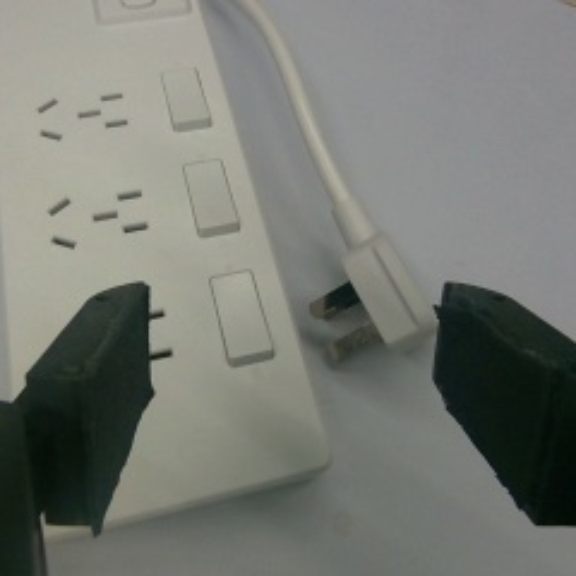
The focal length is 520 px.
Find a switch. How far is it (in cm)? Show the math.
Pixel: (234, 291)
Endpoints: (232, 275), (252, 362)
Size in the image = sqrt((252 - 232)^2 + (362 - 275)^2) = 89 px
Real size: about 2.8 cm
Distance = focal length * real size / size in the image = 520 * 2.8 / 89 = 16.4 cm
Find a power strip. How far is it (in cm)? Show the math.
Pixel: (128, 202)
Endpoints: (6, 278), (258, 208)
Size in the image = sqrt((258 - 6)^2 + (278 - 208)^2) = 262 px
Real size: about 8.3 cm
Distance = focal length * real size / size in the image = 520 * 8.3 / 262 = 16.5 cm
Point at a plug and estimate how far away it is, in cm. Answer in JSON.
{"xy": [402, 325], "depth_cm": 15.3}
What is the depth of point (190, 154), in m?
0.182
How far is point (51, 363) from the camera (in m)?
0.071
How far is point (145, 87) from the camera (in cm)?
19.4
